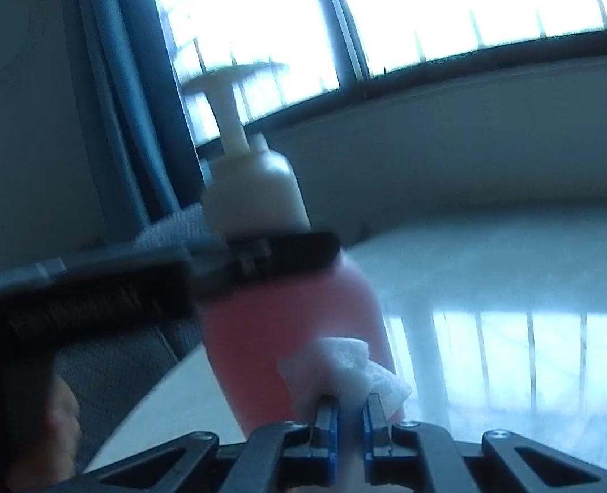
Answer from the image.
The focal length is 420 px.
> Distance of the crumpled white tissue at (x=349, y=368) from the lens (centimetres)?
Close to 12.0 centimetres.
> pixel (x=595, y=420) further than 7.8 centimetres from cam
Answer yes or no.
Yes.
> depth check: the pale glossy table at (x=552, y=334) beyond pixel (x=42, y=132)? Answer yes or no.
No.
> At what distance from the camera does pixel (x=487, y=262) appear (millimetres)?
Somewhere near 463 millimetres.
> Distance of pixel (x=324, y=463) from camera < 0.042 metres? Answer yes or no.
No.
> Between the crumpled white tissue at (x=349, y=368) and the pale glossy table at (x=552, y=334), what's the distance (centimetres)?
Estimated: 22.9 centimetres.
